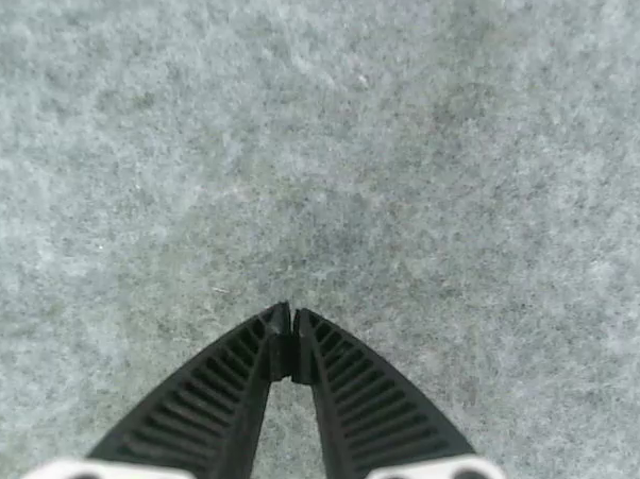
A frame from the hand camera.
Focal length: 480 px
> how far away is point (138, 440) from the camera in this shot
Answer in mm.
I'd say 83 mm.
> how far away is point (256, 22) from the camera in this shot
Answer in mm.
I'd say 141 mm.
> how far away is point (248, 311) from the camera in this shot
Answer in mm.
I'd say 143 mm.
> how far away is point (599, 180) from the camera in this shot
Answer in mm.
I'd say 159 mm.
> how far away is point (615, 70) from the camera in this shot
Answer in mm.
I'd say 157 mm.
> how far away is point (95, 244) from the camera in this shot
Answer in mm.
I'd say 137 mm.
